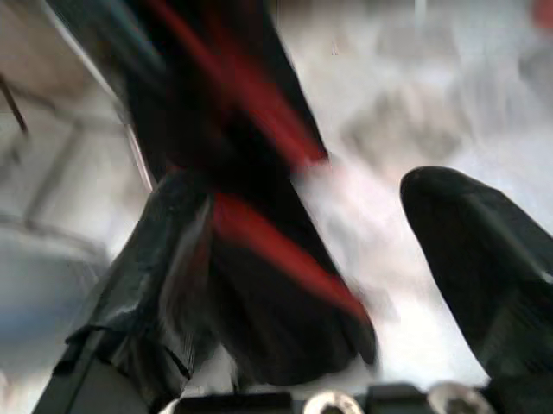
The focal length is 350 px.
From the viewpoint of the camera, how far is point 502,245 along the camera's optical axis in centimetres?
6.2

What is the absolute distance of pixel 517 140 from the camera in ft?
2.870

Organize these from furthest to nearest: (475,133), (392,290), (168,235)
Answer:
(475,133)
(392,290)
(168,235)

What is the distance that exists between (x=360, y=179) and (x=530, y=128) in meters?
0.442

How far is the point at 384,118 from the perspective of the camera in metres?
1.033

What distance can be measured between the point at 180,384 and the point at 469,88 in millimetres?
1164

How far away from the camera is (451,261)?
0.077 m

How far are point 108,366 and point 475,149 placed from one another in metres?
1.000

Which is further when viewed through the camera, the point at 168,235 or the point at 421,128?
the point at 421,128

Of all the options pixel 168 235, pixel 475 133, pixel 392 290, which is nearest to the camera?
pixel 168 235

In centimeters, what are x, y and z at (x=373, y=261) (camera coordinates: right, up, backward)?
(22.0, -14.4, -80.3)

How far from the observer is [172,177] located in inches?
3.40

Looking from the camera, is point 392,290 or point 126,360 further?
point 392,290

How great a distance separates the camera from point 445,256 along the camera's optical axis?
0.079 metres

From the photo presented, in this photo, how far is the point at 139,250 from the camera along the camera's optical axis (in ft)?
0.210

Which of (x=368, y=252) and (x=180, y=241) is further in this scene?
(x=368, y=252)

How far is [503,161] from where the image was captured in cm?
85.2

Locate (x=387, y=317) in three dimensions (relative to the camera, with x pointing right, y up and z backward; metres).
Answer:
(0.229, -0.249, -0.727)

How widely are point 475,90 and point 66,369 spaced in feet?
3.846

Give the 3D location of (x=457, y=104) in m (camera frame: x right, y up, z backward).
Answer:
(0.510, 0.271, -0.989)

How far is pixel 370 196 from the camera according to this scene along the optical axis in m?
0.895

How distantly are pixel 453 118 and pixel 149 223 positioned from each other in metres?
1.057
